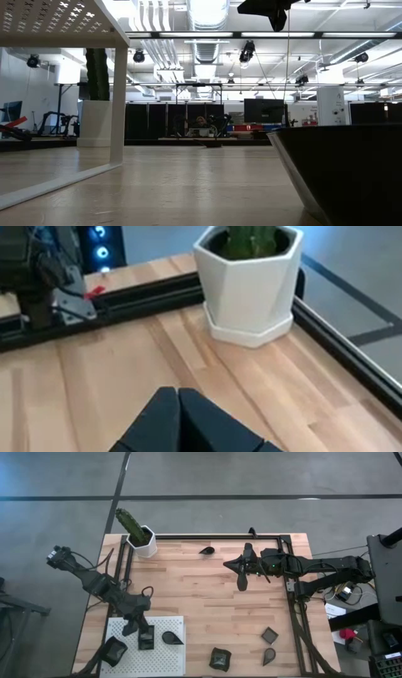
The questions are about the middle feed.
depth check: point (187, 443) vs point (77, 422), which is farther Point (77, 422)
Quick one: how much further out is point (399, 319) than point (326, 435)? 1.627 metres
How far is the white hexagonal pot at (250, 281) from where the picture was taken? 0.544 metres
